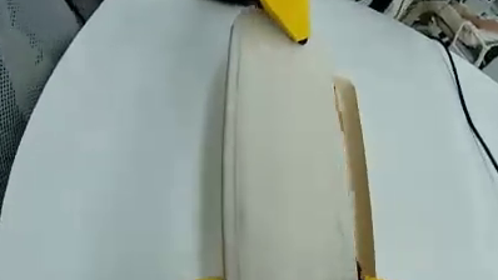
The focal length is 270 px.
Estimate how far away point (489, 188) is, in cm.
31.0
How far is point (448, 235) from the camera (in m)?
0.241
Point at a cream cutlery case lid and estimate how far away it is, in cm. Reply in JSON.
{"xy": [288, 246], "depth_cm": 10.3}
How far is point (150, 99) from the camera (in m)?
0.193
